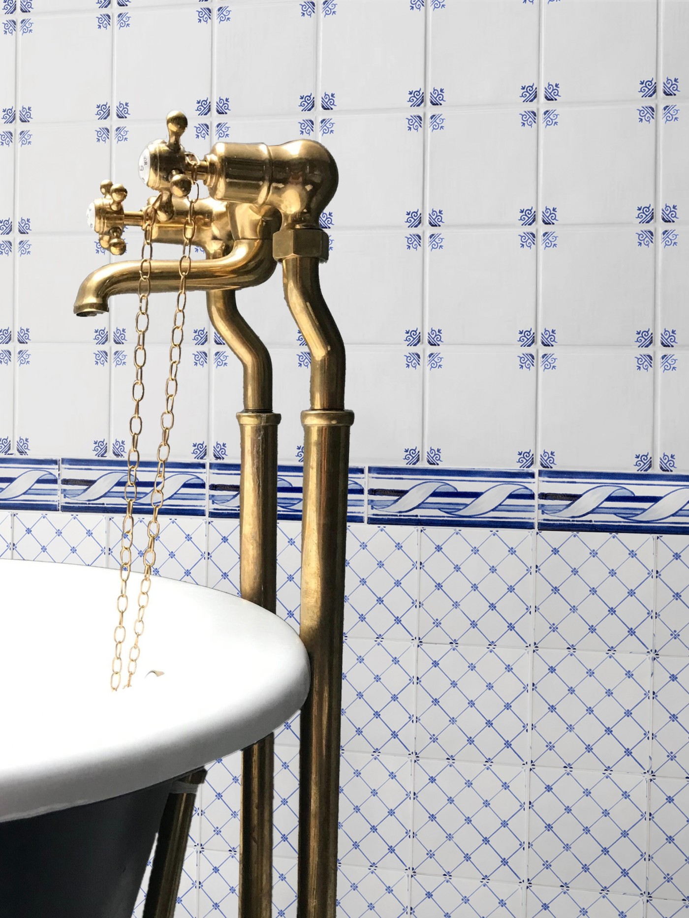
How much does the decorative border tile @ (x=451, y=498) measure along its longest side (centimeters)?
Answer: 20 cm
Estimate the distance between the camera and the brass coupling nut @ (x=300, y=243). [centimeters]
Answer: 106 cm
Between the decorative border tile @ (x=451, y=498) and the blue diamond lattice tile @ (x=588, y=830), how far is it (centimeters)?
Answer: 43 cm
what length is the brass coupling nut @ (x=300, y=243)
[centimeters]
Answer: 5 cm
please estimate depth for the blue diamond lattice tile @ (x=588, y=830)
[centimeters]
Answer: 151 cm
